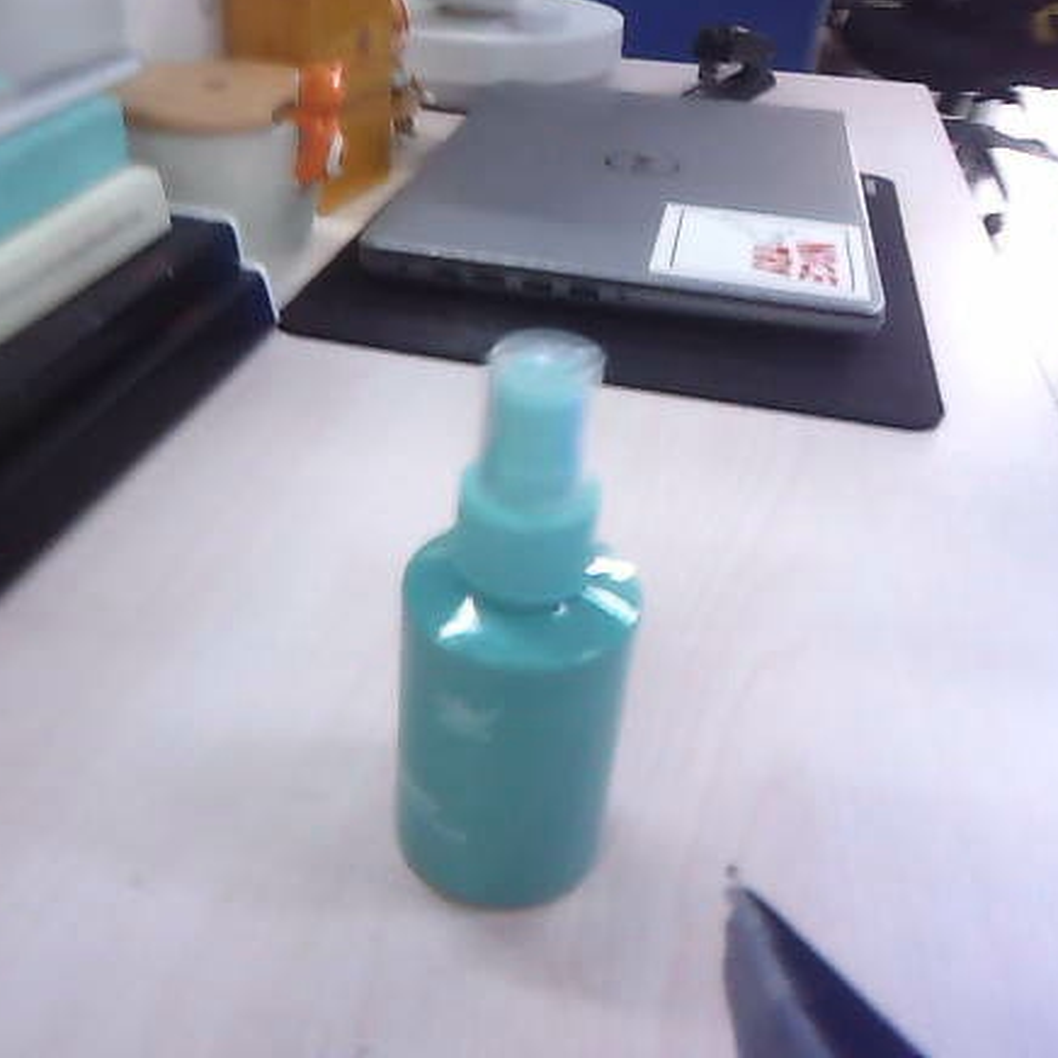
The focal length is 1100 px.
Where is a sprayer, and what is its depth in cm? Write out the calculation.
Position in the image: (515, 697)
Edges: (403, 618), (638, 624)
Apparent size = √((638 − 403)² + (624 − 618)²) = 235 px
Physical size ≈ 4.4 cm
Depth = focal length × physical size / apparent size = 1100 × 4.4 / 235 = 20.6 cm
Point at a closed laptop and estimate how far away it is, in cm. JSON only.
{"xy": [632, 212], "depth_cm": 53.4}
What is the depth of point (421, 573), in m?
0.213
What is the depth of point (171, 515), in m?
0.354
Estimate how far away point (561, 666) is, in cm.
19.9
